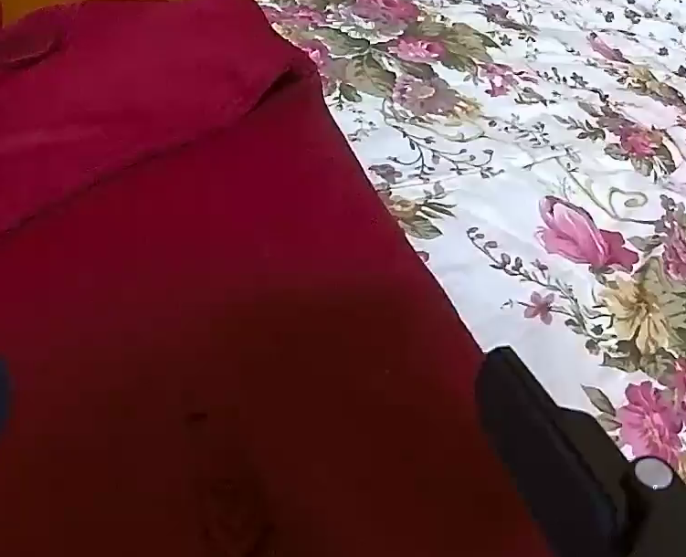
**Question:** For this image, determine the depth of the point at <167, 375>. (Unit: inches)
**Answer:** 7.9

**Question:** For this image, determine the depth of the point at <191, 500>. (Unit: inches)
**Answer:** 6.6

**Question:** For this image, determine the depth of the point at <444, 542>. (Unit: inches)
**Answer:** 6.5

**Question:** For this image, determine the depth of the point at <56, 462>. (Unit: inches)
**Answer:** 6.6

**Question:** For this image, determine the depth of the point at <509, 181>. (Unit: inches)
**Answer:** 13.0

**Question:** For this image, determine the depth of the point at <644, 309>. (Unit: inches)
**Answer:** 10.4

